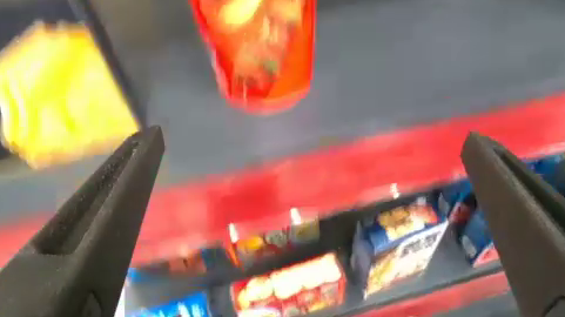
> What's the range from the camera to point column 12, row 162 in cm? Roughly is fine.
23
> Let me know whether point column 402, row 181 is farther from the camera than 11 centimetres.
yes
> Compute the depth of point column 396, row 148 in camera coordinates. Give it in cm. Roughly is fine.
24
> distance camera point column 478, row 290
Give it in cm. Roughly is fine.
56
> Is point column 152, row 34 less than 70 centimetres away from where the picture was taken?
yes
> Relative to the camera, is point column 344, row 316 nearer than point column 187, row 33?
no
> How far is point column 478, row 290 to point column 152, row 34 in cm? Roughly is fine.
55
